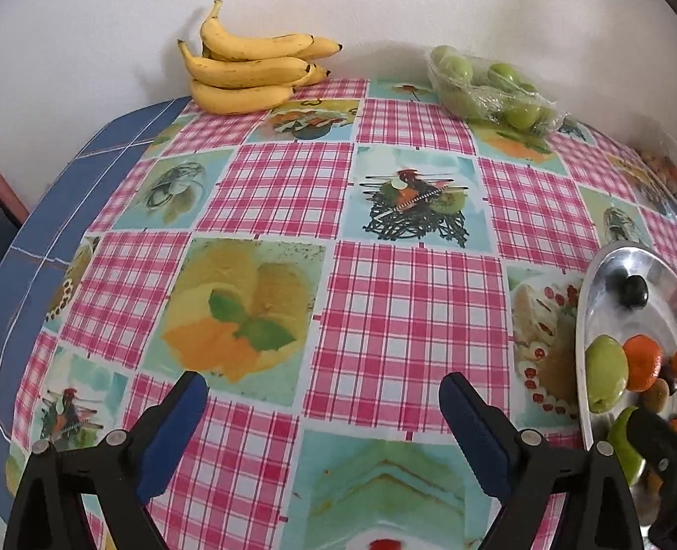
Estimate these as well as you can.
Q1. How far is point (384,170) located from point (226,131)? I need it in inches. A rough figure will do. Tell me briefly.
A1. The 3D distance between point (384,170) and point (226,131) comes to 8 inches.

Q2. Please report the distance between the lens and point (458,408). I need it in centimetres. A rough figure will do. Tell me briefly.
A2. Seen from the camera, point (458,408) lies at a depth of 9 centimetres.

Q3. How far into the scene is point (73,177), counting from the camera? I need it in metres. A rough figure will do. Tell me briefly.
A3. Point (73,177) has a depth from the camera of 0.35 metres.

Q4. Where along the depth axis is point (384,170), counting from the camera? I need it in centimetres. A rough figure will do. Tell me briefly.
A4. Point (384,170) appears at a camera distance of 25 centimetres.

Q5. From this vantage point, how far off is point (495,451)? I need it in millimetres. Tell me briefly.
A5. Relative to the camera, point (495,451) sits at a depth of 63 millimetres.

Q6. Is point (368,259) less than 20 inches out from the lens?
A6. Yes

